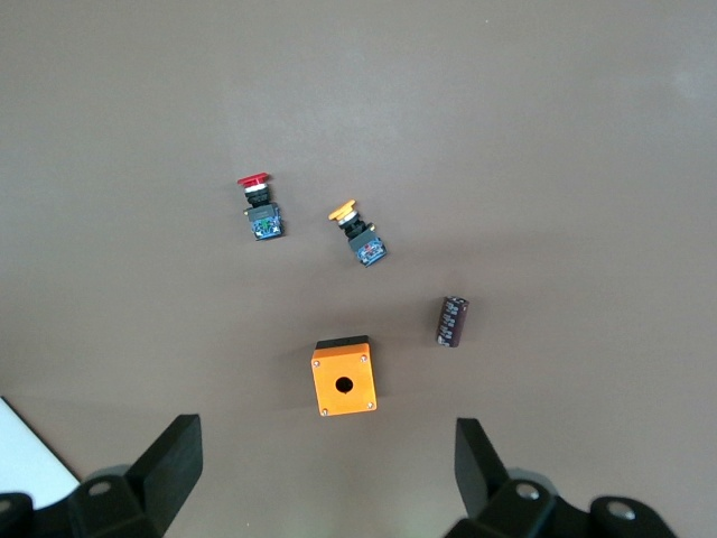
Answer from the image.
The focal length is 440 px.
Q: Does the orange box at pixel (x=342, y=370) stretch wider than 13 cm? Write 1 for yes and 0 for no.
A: 0
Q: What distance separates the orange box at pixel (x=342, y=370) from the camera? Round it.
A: 53 cm
